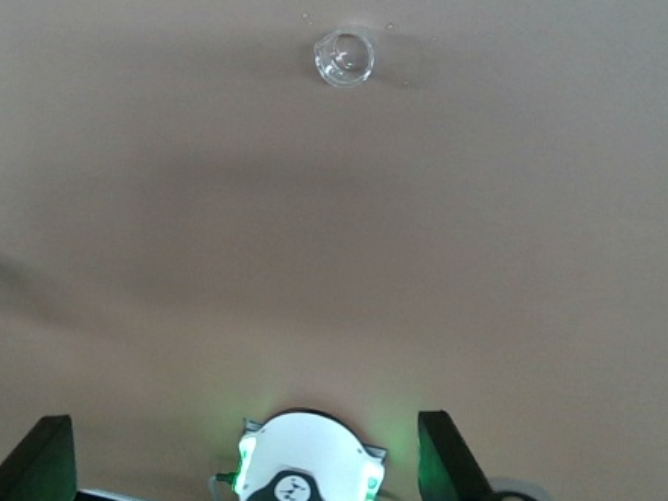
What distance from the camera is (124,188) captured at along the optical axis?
0.667m

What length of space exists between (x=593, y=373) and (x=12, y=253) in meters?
0.719

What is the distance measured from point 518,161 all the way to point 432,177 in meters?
0.084

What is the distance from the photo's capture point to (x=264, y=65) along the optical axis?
576 millimetres

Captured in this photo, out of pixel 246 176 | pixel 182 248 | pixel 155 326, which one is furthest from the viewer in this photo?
pixel 155 326

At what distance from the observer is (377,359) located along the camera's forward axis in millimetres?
717

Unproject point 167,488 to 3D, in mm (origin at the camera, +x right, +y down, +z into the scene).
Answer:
(-252, 358, 890)

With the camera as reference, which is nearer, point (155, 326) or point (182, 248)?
point (182, 248)

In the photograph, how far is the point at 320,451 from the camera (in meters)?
0.718

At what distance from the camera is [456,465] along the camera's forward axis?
12.7cm

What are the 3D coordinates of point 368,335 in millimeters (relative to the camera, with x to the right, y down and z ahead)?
(39, 98, 703)

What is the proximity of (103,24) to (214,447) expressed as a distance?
1.886 ft

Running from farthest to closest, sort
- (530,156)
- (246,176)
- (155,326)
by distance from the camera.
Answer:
(155,326), (246,176), (530,156)

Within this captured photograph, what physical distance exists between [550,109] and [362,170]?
0.616ft

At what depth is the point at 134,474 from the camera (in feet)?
2.919

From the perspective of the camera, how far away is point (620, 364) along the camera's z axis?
0.666m

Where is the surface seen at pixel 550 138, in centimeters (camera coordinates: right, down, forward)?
(20.5, -10.8, 56.9)

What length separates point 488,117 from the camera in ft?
1.865

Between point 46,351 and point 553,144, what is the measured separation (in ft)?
2.312

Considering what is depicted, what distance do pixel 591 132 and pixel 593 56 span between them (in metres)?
0.070

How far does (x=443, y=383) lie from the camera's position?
0.717 metres

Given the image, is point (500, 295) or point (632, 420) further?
point (632, 420)

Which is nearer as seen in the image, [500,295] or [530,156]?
[530,156]
